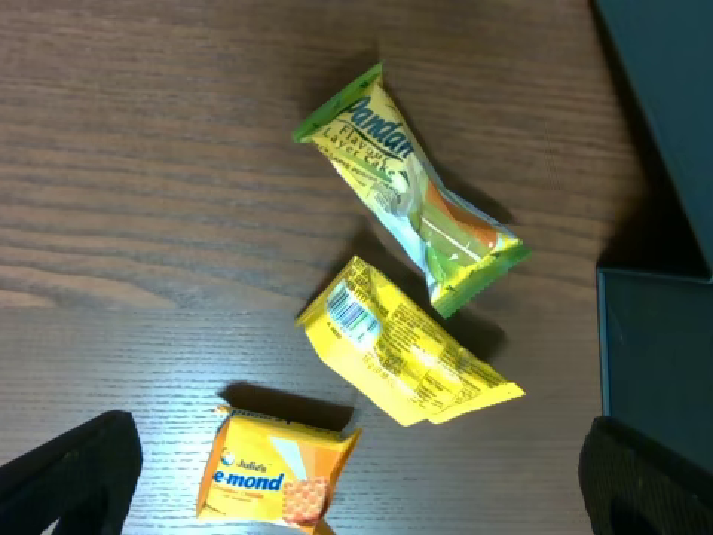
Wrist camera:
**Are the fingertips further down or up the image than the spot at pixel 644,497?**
up

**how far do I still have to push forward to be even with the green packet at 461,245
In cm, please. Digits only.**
13.9

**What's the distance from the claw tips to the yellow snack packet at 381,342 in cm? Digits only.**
13.5

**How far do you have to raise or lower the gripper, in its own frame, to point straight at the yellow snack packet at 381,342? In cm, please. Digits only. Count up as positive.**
-6.0

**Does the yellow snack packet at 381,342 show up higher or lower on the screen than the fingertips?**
higher

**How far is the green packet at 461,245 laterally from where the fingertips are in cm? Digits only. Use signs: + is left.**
-4.9

